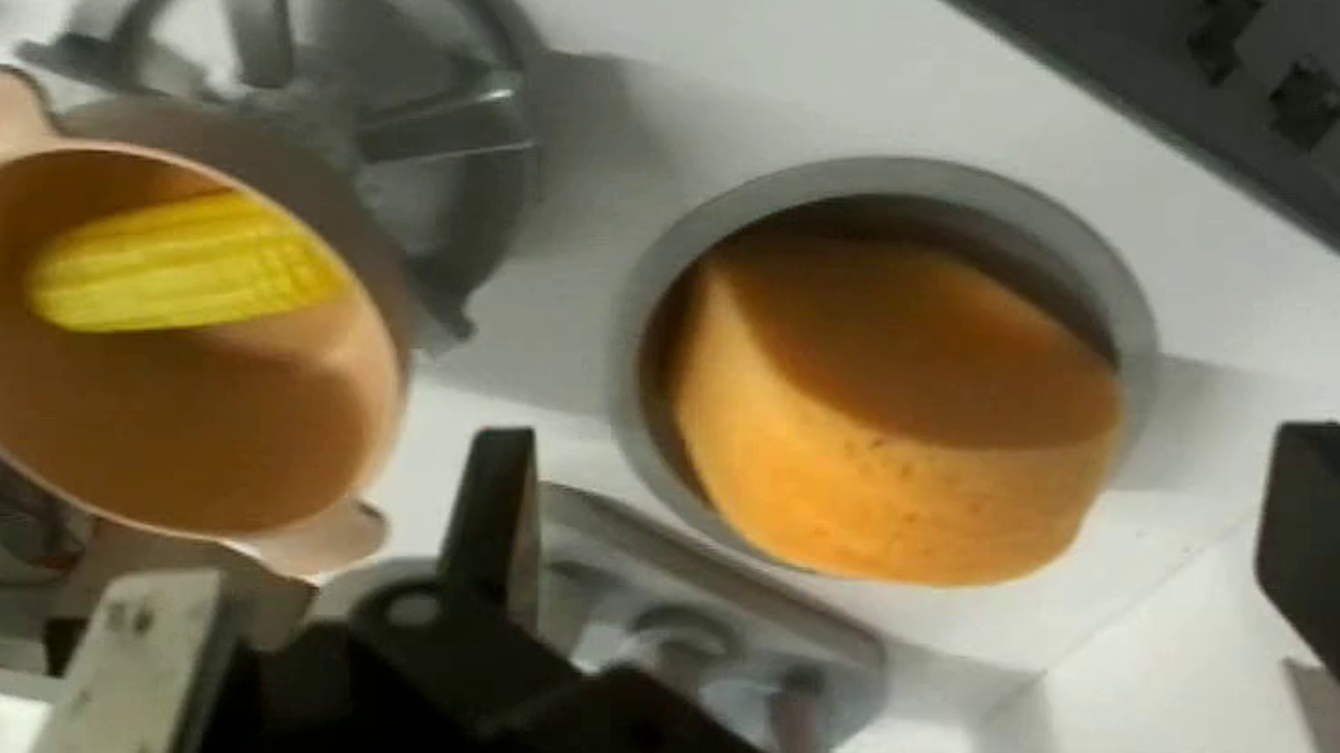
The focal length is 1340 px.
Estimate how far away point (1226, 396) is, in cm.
39.3
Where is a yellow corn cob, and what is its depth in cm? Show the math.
Pixel: (188, 259)
Opposite edges: (173, 202), (196, 329)
Size in pixels = √((196 − 173)² + (329 − 202)²) = 129 px
True size ≈ 3.2 cm
Depth = focal length × true size ÷ size in pixels = 1340 × 3.2 ÷ 129 = 33.2 cm
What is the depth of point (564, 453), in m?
0.432
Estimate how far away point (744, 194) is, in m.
0.361
